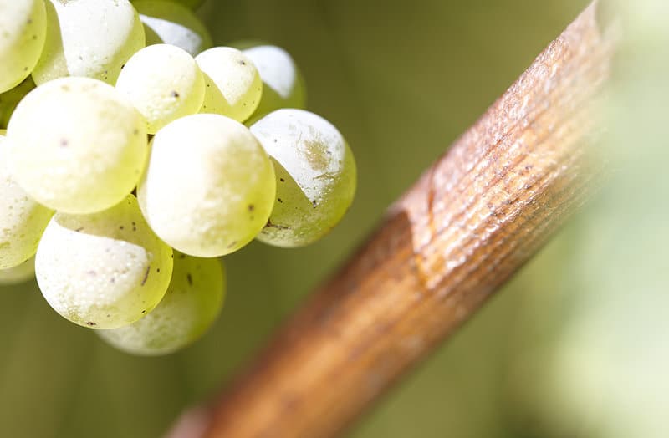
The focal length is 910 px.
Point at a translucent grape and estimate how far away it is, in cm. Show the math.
Location: (207, 185)
Endpoints: (202, 114), (211, 256)
Span in pixels = √((211 − 202)² + (256 − 114)²) = 142 px
Physical span ≈ 1.4 cm
Depth = focal length × physical span ÷ span in pixels = 910 × 1.4 ÷ 142 = 9.0 cm
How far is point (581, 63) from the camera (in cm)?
8.4
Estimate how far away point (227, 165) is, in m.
0.089
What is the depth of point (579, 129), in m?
0.087
